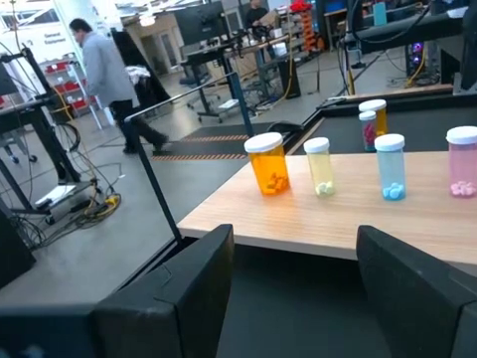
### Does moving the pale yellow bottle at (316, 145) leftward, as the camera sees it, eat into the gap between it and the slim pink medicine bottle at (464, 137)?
no

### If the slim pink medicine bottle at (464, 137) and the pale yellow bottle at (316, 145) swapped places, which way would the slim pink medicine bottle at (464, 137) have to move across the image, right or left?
left

